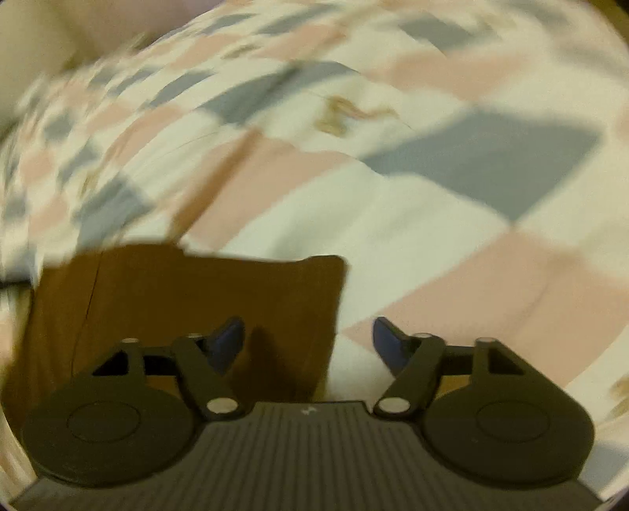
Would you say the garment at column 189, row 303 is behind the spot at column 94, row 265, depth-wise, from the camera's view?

Nope.

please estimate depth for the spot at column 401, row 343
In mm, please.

95 millimeters.

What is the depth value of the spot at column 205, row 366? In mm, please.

74 millimeters.

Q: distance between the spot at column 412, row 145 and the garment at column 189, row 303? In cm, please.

22 centimeters.

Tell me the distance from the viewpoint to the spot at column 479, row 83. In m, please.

0.24 meters.

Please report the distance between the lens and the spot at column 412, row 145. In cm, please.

23 centimeters.

